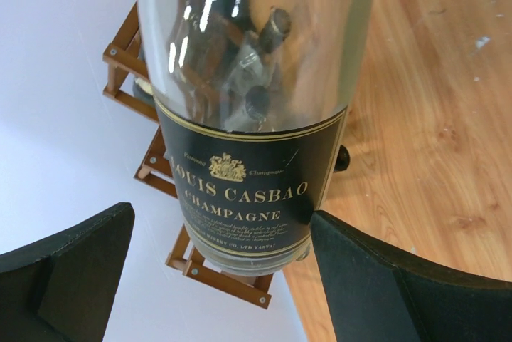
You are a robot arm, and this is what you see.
1. Checking: how far is the dark cap at (258, 96) from my camera right now, in centimeters? Leave out the unit.
9.8
2. The dark cap at (258, 96) — real length, in centimeters? Leave out the unit.
1.1
